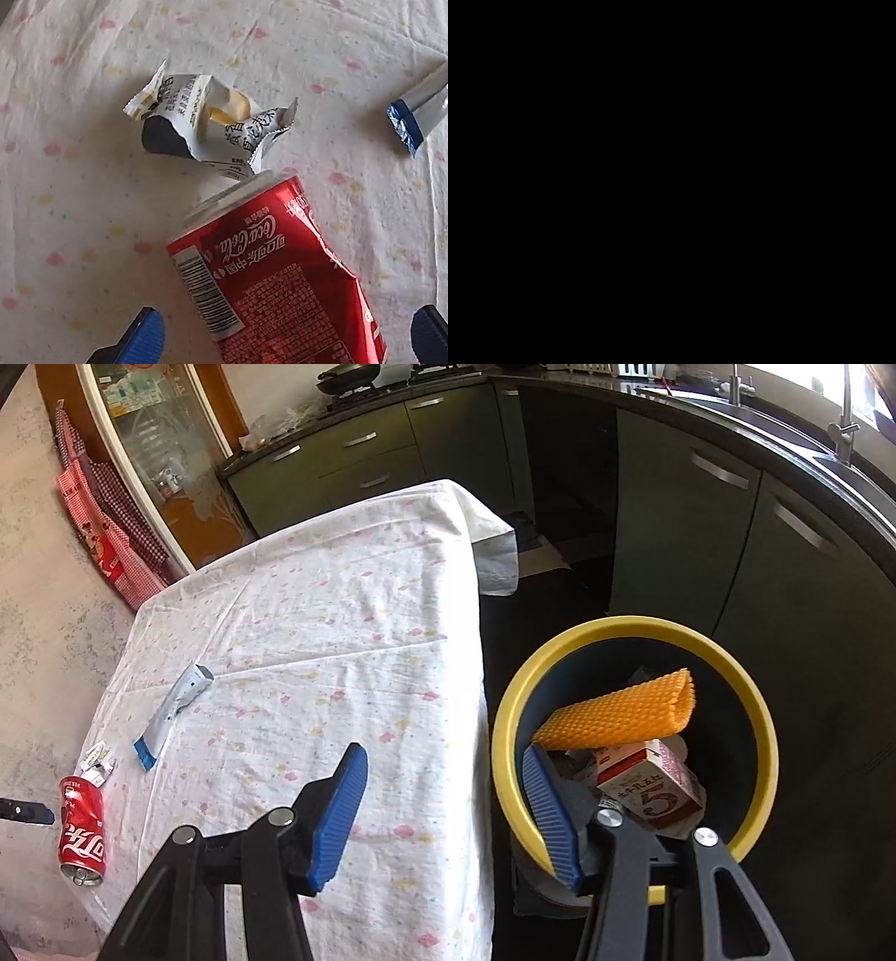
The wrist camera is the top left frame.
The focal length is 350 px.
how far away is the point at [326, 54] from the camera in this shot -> Approximately 220 mm.
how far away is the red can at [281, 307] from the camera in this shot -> Approximately 125 mm.
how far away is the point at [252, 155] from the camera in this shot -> Approximately 156 mm.
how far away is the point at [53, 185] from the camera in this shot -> Approximately 176 mm.
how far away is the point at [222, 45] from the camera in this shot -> Approximately 210 mm.
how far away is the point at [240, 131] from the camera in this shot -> Approximately 166 mm.
